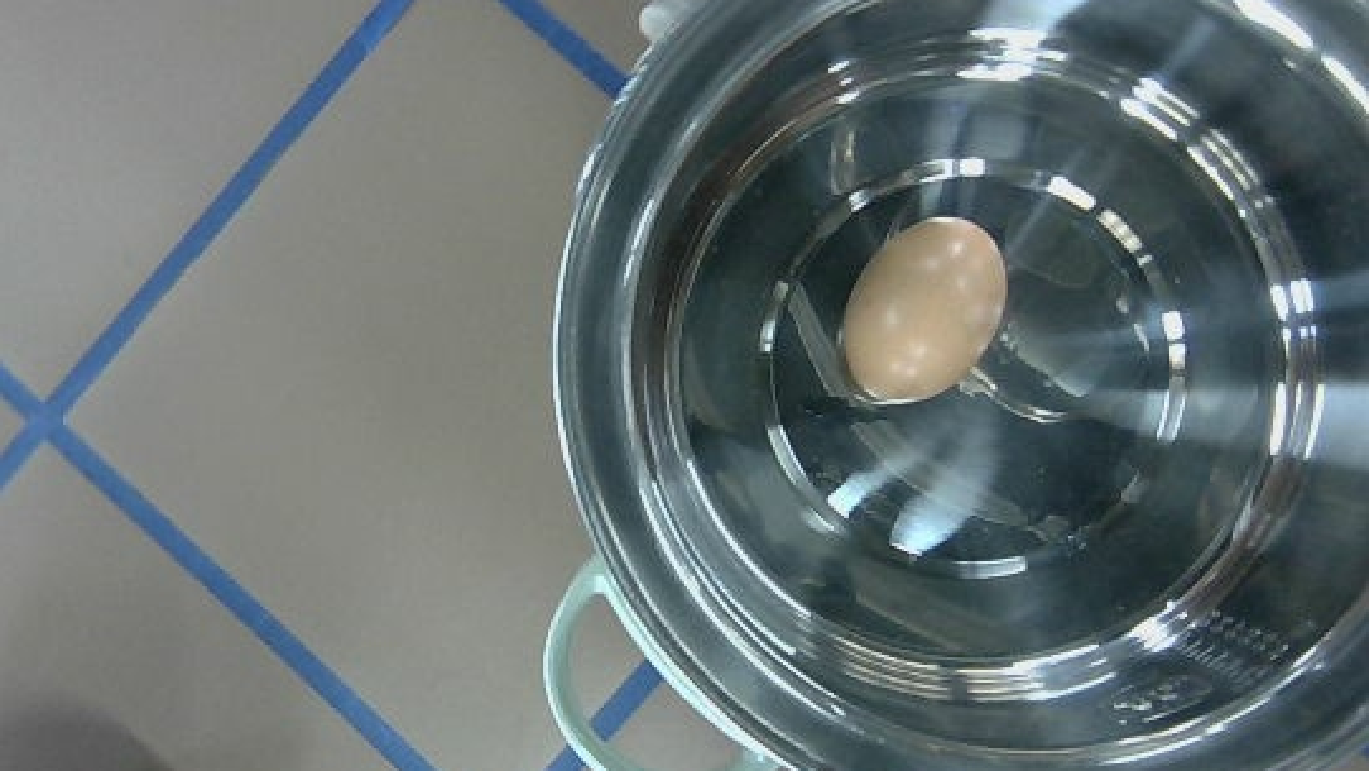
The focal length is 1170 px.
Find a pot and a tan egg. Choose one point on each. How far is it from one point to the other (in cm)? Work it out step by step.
Pot: pixel (1105, 567), depth ~ 36.4 cm
Tan egg: pixel (925, 304), depth ~ 34.4 cm
Gap in the image plane ~ 10.1 cm
Depth gap = 36.4 - 34.4 = 2.0 cm
Total distance = sqrt(gap in the image plane**2 + depth gap**2) = sqrt(10.1**2 + 2.0**2) = 10.3 cm
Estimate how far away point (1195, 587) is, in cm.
34.3
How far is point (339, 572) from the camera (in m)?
0.44
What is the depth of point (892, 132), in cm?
37.4
